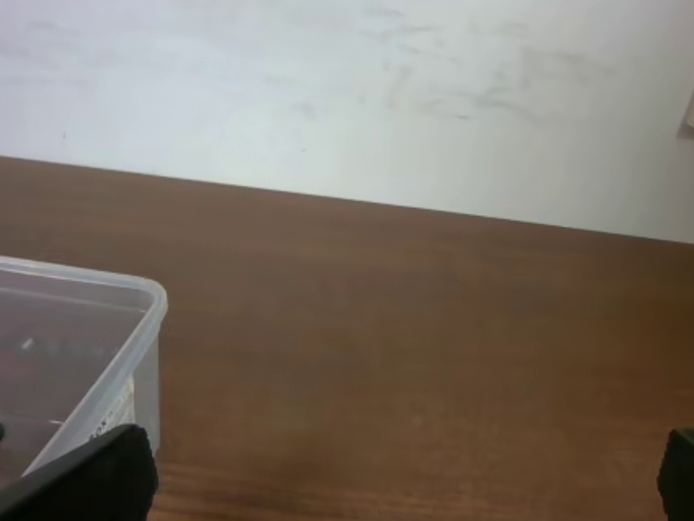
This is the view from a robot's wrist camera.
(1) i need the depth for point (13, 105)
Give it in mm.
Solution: 608 mm
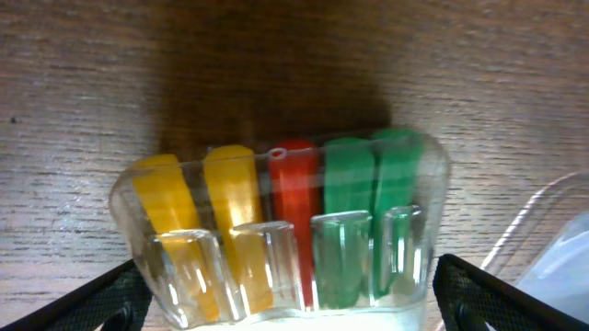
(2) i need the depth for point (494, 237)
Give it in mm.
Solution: 105 mm
